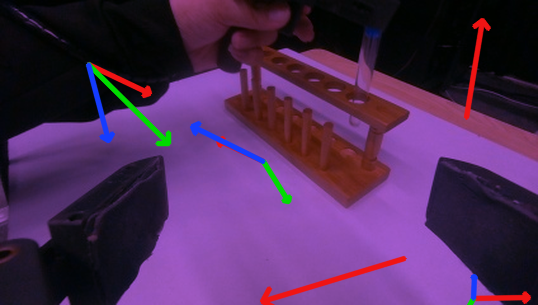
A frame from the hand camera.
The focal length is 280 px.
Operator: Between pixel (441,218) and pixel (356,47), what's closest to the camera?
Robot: pixel (441,218)
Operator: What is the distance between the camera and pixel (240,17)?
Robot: 21.0 centimeters from the camera.
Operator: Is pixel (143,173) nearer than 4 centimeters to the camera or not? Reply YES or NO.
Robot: NO.
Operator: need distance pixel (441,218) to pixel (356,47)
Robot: It comes to 161.1 centimeters.
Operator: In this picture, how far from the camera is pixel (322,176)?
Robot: Looks like 28.7 centimeters.
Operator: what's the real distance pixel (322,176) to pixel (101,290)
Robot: The distance is about 24.5 centimeters.
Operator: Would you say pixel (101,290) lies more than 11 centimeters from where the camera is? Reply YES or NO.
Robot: NO.
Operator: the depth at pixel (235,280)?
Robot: That's 22.1 centimeters.
